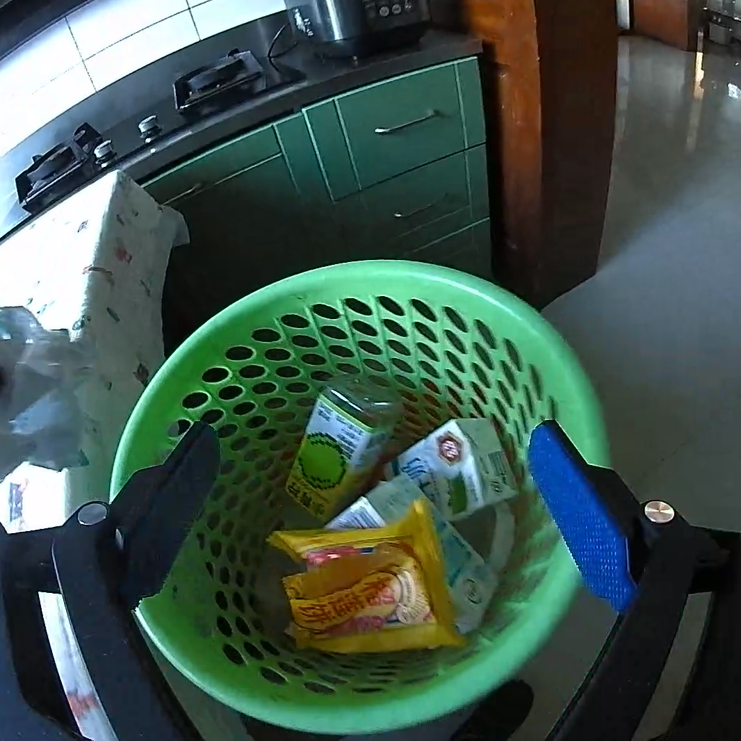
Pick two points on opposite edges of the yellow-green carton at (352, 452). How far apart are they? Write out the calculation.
Actual size ≈ 6.2 cm
Endpoints: (303, 435), (380, 463)
Apparent size = √((380 − 303)² + (463 − 435)²) = 82 px
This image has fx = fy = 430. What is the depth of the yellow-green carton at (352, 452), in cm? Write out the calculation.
Depth = focal length × actual size / apparent size = 430 × 6.2 / 82 = 32.5 cm
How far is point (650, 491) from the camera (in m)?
0.760
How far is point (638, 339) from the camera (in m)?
1.040
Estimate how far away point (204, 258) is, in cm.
79.7
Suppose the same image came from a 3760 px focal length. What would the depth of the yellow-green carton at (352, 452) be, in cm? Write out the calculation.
Depth = focal length × actual size / apparent size = 3760 × 6.2 / 82 = 284.3 cm
